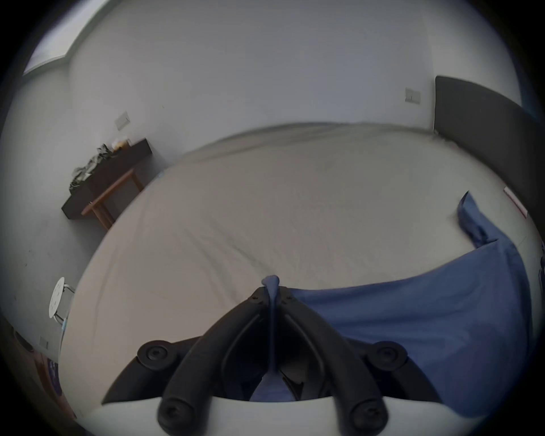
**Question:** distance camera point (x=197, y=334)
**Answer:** 16.0 cm

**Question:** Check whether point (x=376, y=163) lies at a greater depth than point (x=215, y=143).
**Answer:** nope

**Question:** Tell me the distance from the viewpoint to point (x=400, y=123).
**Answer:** 78.9 cm

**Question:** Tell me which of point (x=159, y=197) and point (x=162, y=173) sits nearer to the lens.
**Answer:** point (x=159, y=197)

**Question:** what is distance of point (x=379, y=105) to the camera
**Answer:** 74.6 cm

